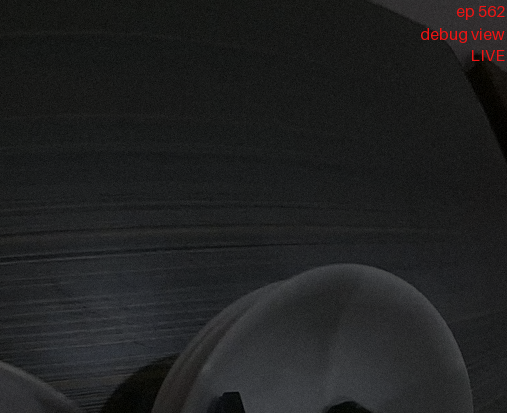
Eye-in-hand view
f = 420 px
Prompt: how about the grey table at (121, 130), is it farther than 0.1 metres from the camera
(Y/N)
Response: Y

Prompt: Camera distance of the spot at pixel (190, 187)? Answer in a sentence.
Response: That's 0.247 metres.

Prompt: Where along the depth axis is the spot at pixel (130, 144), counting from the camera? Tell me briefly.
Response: About 0.242 metres from the camera.

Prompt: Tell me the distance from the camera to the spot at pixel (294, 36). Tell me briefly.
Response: Looks like 0.363 metres.

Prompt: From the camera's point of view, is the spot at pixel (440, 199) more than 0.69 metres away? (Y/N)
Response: N

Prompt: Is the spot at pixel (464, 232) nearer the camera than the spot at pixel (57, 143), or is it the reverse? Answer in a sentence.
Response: I'd say the spot at pixel (57, 143).

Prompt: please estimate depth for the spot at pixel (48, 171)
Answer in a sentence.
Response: It's about 0.212 metres away.

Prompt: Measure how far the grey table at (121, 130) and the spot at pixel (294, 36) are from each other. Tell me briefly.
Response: Just about 0.203 metres.

